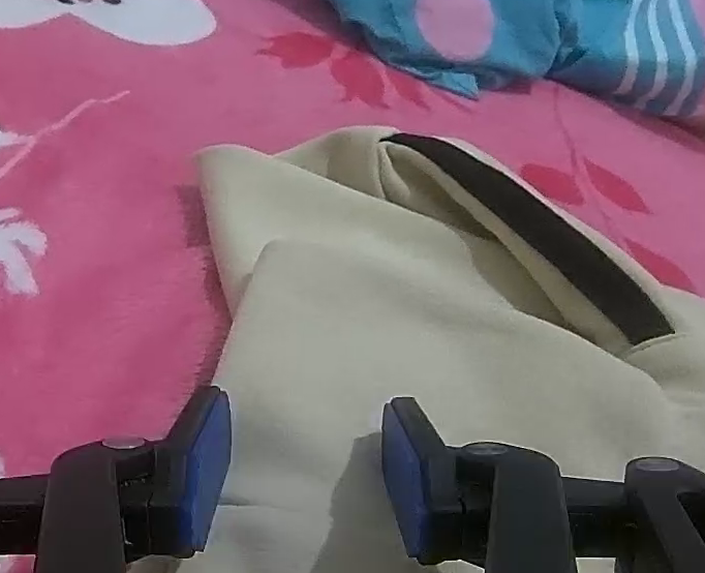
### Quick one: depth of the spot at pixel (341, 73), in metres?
0.461 metres

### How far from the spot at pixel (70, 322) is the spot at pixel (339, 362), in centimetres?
7.3 centimetres

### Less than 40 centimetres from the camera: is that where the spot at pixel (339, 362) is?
yes

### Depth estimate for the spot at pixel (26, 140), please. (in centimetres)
25.8 centimetres

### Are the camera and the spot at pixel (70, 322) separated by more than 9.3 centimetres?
yes

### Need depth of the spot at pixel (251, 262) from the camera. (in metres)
0.229 metres

